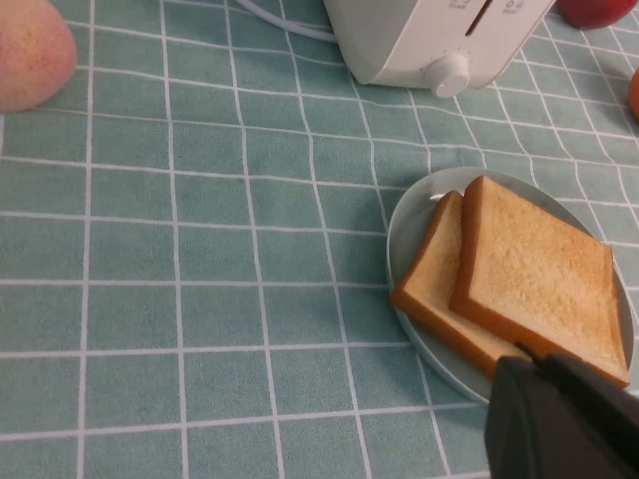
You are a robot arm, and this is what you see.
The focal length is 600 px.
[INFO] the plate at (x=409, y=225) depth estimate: 40.9 centimetres.
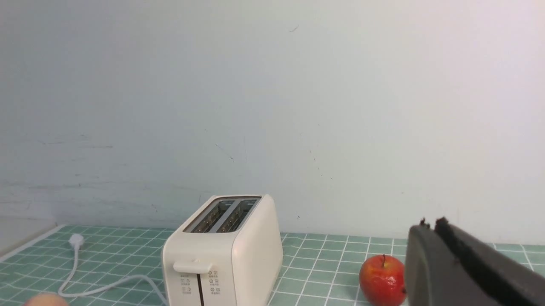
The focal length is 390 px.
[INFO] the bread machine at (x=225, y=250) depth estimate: 54.2 centimetres.
